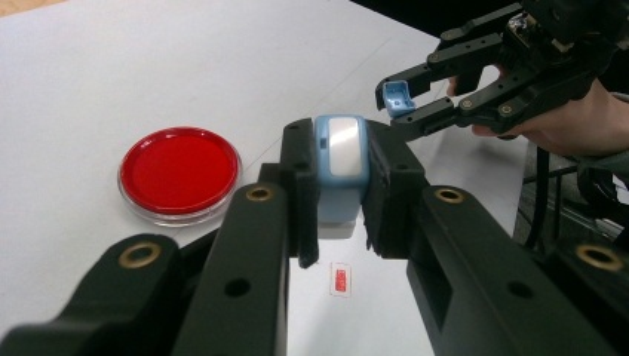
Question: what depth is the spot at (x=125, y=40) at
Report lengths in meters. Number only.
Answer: 0.318

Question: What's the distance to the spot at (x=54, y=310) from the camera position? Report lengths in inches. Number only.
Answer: 6.5

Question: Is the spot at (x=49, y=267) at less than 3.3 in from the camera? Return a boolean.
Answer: false

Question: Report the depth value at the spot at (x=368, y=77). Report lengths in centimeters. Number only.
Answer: 36.0

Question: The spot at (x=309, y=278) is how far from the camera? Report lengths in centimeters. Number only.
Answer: 20.1

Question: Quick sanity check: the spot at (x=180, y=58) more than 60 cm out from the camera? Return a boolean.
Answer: false

